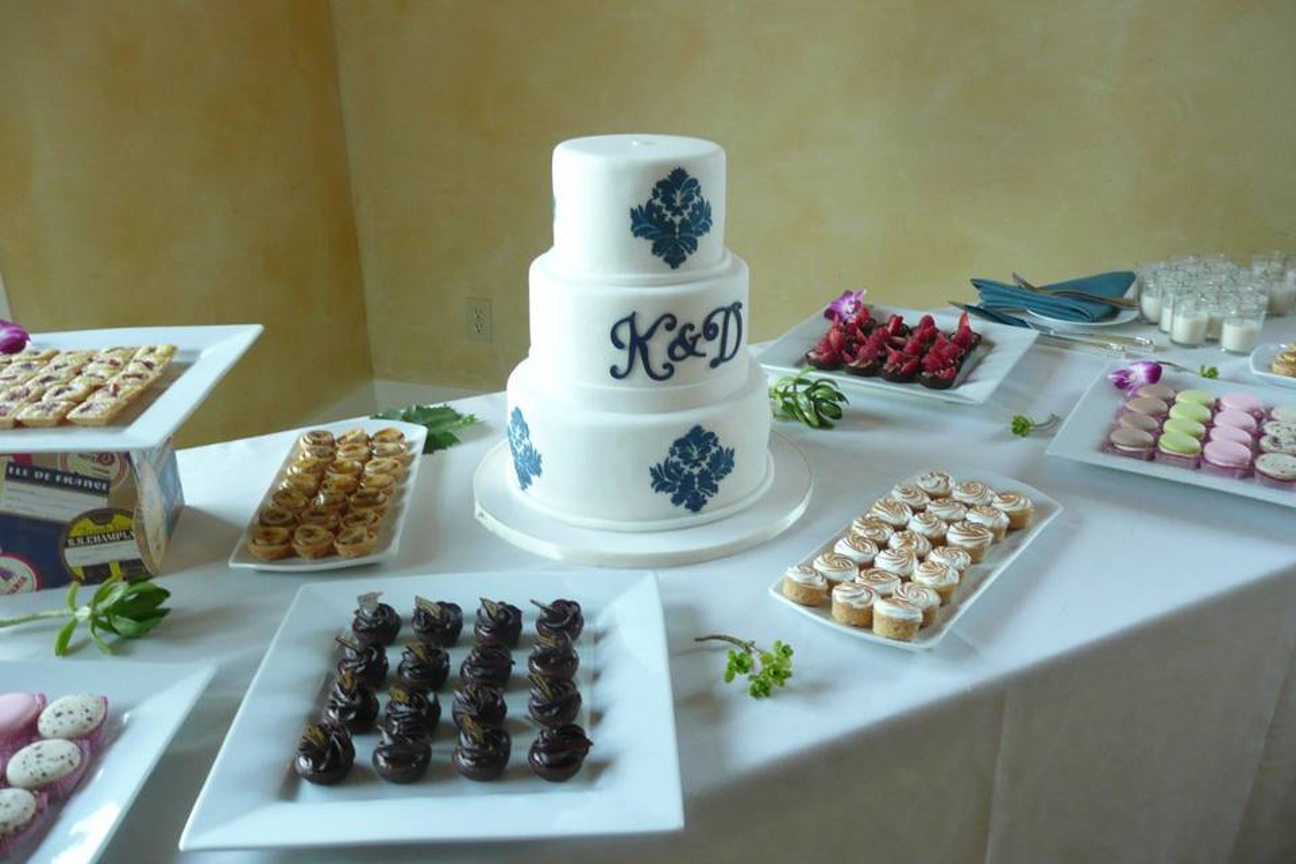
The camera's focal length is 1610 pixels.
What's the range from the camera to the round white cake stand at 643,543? Close to 145.1 cm.
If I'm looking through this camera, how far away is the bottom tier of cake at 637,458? Depth: 145.7 cm.
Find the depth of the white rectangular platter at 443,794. The white rectangular platter at 443,794 sits about 114.2 cm away.
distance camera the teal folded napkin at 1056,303 The depth is 205.3 cm.
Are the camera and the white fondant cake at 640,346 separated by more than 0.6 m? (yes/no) Yes.
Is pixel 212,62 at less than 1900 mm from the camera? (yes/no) No.
